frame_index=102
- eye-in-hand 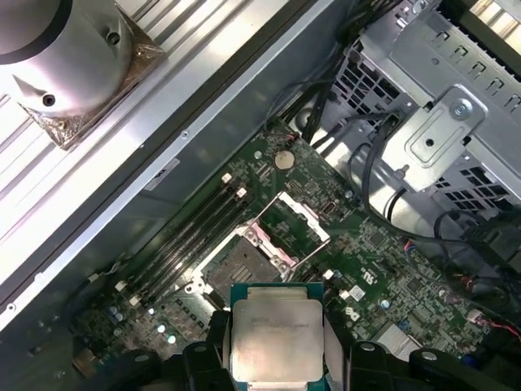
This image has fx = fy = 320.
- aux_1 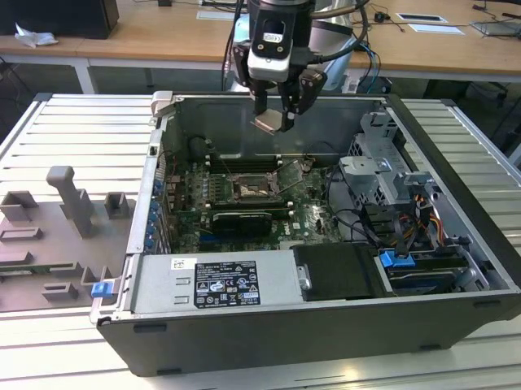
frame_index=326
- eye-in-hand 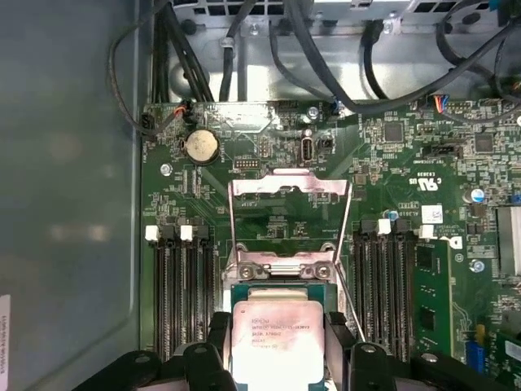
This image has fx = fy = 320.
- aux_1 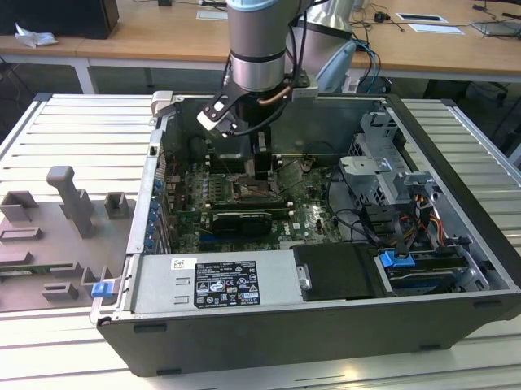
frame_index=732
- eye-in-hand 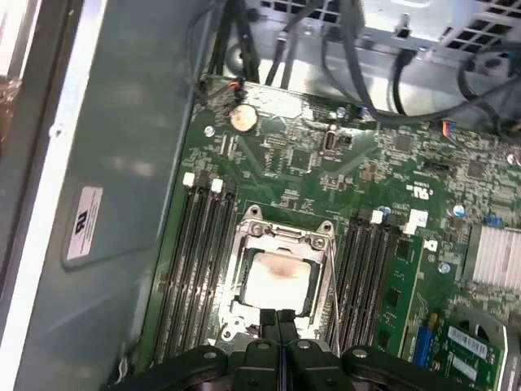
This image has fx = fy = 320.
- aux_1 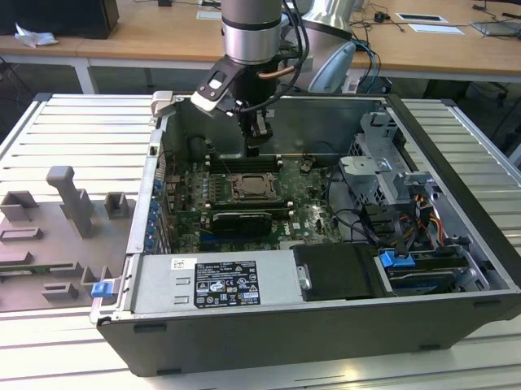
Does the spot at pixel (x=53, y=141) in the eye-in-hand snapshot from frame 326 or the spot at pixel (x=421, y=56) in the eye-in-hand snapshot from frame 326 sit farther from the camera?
The spot at pixel (x=421, y=56) in the eye-in-hand snapshot from frame 326

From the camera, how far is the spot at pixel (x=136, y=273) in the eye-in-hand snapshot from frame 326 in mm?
198 millimeters

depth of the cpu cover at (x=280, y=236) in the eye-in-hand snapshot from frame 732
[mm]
237 millimeters

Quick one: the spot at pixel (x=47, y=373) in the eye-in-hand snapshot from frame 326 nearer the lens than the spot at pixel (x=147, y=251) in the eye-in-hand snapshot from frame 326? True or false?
True

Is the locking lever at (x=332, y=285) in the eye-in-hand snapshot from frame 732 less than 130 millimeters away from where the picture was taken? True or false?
False

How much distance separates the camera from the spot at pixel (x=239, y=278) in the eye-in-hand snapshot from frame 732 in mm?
240 millimeters

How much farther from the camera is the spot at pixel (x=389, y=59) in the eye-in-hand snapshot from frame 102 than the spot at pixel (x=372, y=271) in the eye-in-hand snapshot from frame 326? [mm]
58 millimeters

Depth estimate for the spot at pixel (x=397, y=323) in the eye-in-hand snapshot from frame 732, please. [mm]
213 millimeters

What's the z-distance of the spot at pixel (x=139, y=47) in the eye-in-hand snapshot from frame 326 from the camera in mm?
207 millimeters

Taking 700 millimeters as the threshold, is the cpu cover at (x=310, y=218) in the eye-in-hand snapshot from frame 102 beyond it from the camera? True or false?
False

